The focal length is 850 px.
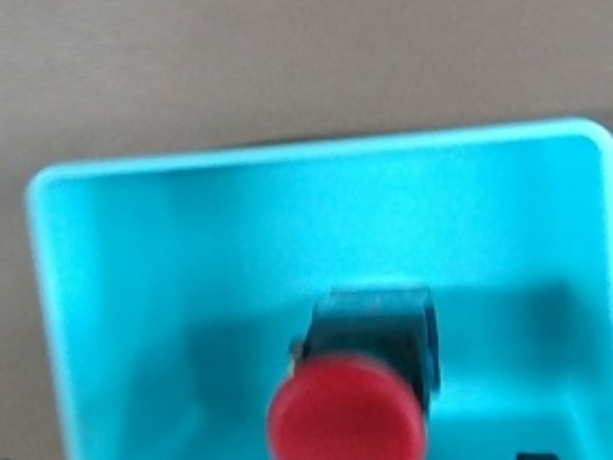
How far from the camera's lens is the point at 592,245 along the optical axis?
0.216m

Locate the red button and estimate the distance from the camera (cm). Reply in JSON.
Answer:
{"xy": [350, 430], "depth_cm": 19.8}

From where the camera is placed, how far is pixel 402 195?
0.263 m

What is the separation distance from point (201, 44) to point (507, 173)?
0.341ft

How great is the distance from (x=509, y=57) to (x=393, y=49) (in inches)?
1.38

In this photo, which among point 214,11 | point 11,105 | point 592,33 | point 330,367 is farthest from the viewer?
point 11,105

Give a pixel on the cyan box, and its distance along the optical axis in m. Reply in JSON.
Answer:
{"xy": [605, 282], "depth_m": 0.202}

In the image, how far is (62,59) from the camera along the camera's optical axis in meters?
0.278

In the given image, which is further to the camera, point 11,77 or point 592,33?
point 11,77

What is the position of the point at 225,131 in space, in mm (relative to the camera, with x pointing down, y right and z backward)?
(-32, -26, -272)

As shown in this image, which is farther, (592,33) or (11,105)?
(11,105)

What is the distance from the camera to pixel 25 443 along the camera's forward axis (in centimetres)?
31.2

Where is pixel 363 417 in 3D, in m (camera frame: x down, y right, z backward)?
(0.042, 0.013, -0.197)

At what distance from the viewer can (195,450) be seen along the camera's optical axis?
270mm

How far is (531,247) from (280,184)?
80 mm

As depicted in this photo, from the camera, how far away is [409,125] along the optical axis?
0.852 ft

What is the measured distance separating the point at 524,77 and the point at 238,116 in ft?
0.295

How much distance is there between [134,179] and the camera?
246mm

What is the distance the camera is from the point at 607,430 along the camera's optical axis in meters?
0.216
